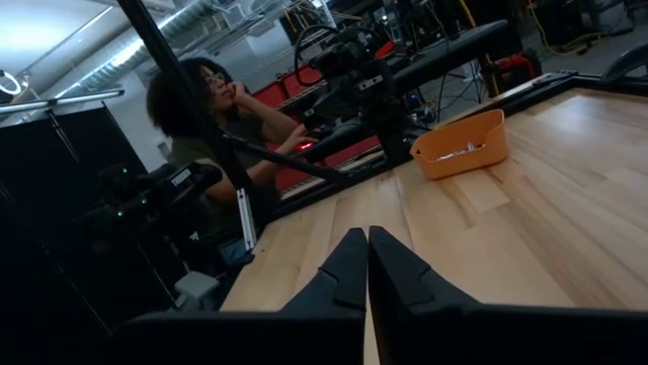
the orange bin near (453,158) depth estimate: 21.1 inches
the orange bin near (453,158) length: 5.5 inches
